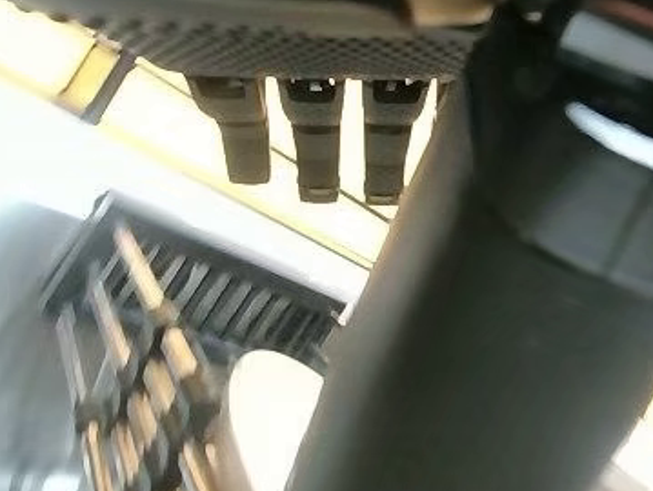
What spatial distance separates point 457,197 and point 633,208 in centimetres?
1.7

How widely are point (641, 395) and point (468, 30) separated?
0.05m

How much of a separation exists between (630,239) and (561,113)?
1.3 cm

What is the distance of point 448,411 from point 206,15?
0.05 m

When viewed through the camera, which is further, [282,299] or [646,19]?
[282,299]

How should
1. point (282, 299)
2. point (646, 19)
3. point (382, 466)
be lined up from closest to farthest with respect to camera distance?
point (646, 19) → point (382, 466) → point (282, 299)

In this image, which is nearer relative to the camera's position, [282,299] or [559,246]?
[559,246]

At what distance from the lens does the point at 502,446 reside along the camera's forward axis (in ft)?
0.21

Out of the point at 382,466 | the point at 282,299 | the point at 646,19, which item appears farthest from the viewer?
the point at 282,299

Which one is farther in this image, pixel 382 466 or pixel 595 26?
pixel 382 466

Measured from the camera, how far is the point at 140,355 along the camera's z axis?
0.26 meters

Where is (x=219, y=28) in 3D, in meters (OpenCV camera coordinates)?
(-0.013, -0.026, 0.067)

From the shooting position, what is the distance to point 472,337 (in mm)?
59

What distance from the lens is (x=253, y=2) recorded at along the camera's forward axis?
2.37 inches

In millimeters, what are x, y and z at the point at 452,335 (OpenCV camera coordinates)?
(14, 10, 60)

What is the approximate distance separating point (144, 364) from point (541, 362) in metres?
0.23

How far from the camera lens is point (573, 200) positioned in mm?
49

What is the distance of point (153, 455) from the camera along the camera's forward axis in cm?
22.1

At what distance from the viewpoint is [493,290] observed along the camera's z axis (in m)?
0.06

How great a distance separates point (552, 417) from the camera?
0.200 feet

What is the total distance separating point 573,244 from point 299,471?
57 millimetres

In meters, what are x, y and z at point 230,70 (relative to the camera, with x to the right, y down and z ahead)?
(-0.013, -0.024, 0.079)

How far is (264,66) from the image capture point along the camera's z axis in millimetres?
77
